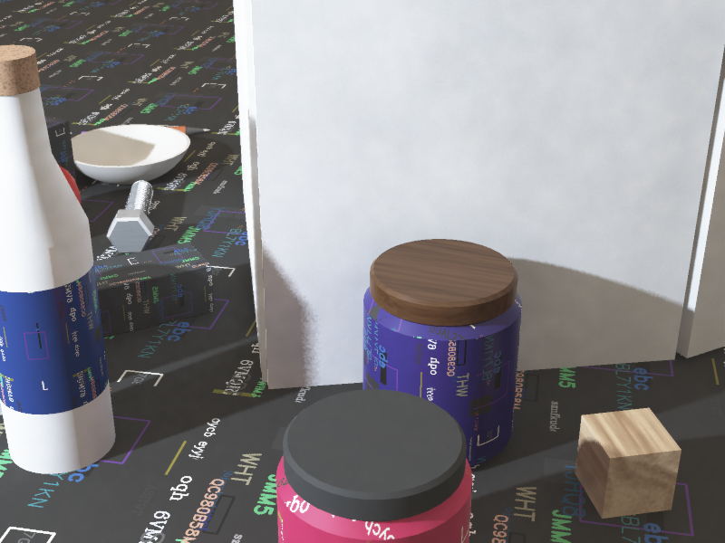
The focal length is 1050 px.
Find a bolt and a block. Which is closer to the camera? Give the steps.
Bolt: pixel (133, 221), depth ≈ 82.9 cm
Block: pixel (627, 462), depth ≈ 54.3 cm
Depths: 54.3 < 82.9
Answer: block
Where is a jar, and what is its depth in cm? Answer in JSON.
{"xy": [373, 472], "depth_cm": 43.9}
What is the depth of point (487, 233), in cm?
63.9
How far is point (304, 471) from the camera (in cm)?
44.0
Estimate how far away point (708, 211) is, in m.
0.651
